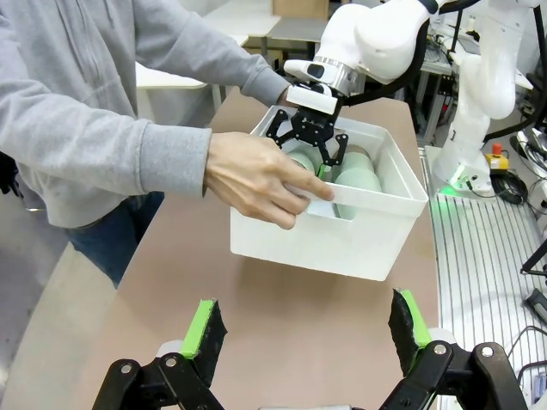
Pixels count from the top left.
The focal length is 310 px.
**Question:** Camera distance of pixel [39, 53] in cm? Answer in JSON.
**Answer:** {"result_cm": 33.6}

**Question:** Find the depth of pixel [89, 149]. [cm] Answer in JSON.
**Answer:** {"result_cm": 30.6}

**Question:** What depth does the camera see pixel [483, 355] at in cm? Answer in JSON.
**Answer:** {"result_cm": 7.5}

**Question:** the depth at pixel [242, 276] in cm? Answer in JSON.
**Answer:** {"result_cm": 55.7}

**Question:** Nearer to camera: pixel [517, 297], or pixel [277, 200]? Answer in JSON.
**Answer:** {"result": "pixel [277, 200]"}

